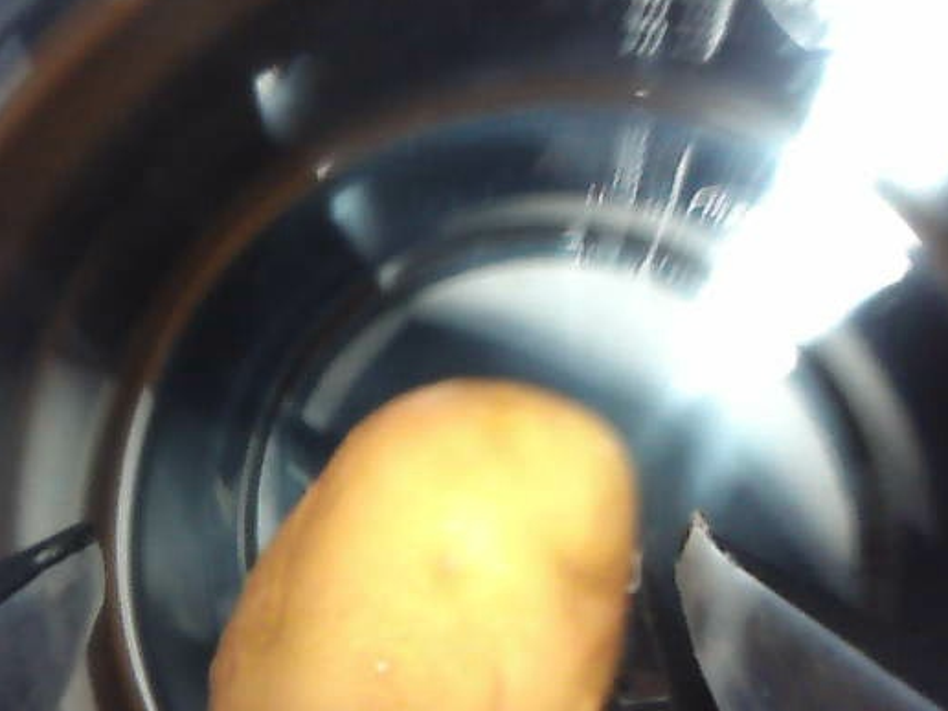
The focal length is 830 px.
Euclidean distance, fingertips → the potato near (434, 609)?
0.02 meters
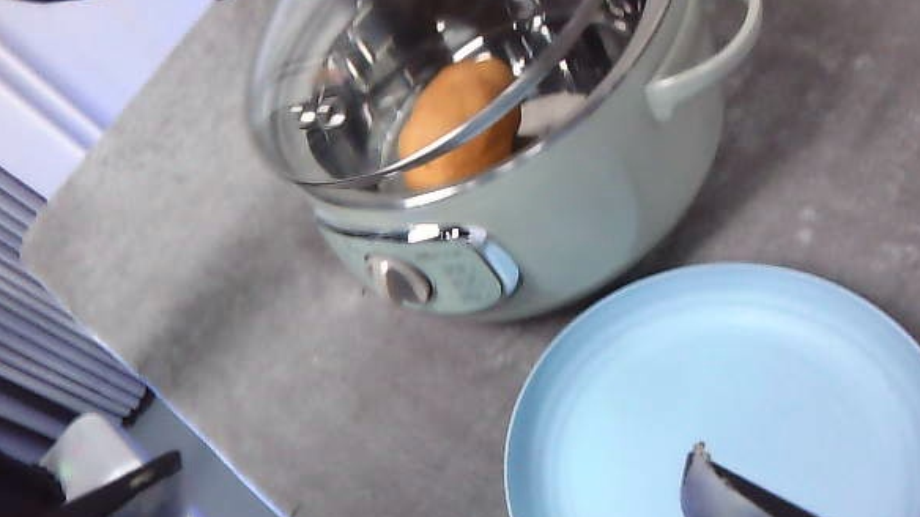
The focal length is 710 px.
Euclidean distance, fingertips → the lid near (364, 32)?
0.38 meters
